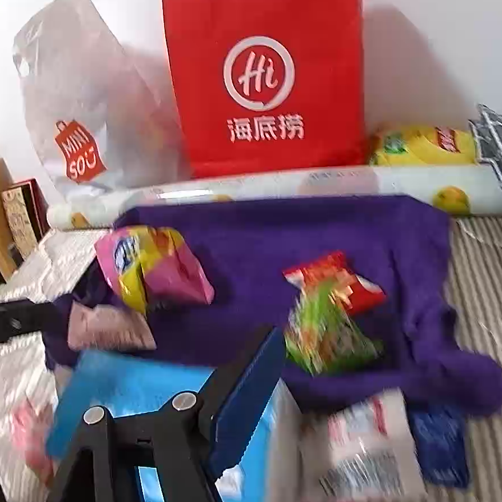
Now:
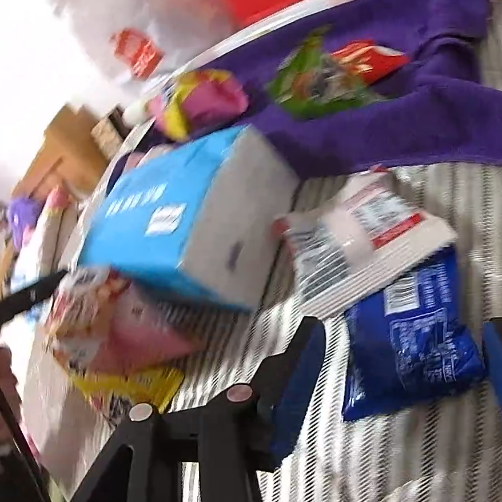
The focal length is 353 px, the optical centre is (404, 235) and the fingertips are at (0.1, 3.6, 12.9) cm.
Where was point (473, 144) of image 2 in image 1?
[460, 405]
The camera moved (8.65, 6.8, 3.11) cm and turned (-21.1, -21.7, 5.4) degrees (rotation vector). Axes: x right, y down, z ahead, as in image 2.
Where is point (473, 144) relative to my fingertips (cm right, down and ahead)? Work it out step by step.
In image 1: (460, 405)
Lens distortion: large, but it mostly cancels out here
Corrected for the turn = (460, 405) rotated by (21.1, 21.7, -5.4) degrees = (611, 263)
Disparity in x = 611 - 473 = 138 px
Pixels from centre = 611 - 404 = 207 px
Depth = (focal length * move right - pixels from centre * move ahead) / disparity = (353 * 8.65 - 207 * 3.11) / 138 = (3053.45 - 643.77) / 138 = 2409.68 / 138 = 17.5 cm
Right of the camera ~ 3.5 cm
Down from the camera ~ -4.7 cm
From the fingertips = (right, down, depth) - fingertips = (3.5, -4.7, 17.5) - (0.1, 3.6, 12.9) = (3.4, -8.3, 4.6) cm
Between the fingers? no
